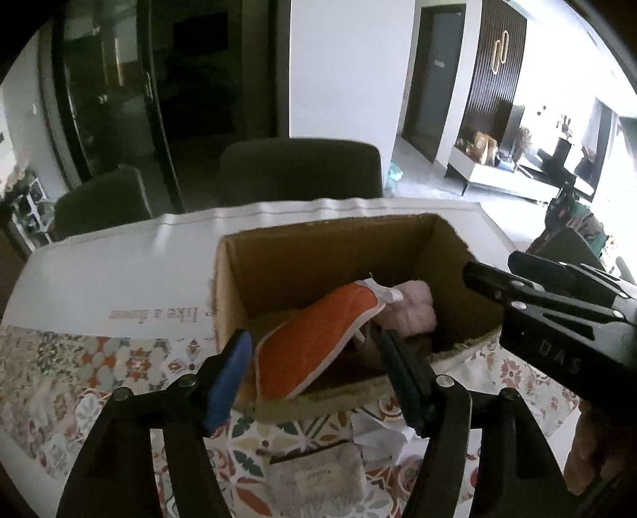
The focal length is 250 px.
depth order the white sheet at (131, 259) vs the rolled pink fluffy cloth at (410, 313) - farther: the white sheet
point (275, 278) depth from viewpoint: 26 centimetres
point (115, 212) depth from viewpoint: 45 centimetres
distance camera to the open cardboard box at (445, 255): 25 centimetres
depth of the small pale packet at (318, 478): 19 centimetres
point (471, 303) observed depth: 21 centimetres
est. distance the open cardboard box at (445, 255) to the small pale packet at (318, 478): 28 centimetres
